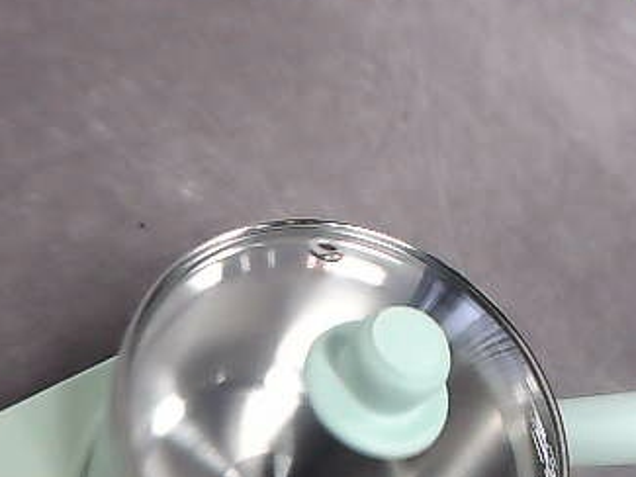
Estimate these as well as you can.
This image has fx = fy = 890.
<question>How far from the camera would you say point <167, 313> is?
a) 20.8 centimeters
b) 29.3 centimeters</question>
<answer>b) 29.3 centimeters</answer>
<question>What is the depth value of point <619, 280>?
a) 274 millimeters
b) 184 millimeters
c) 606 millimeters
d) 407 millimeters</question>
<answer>c) 606 millimeters</answer>
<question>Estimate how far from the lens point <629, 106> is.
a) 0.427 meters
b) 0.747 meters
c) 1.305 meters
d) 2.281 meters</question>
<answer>b) 0.747 meters</answer>
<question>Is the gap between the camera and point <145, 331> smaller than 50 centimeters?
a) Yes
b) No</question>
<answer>a) Yes</answer>
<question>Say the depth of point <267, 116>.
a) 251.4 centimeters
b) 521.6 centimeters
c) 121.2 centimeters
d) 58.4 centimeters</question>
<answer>d) 58.4 centimeters</answer>
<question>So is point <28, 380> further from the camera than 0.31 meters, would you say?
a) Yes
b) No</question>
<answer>a) Yes</answer>
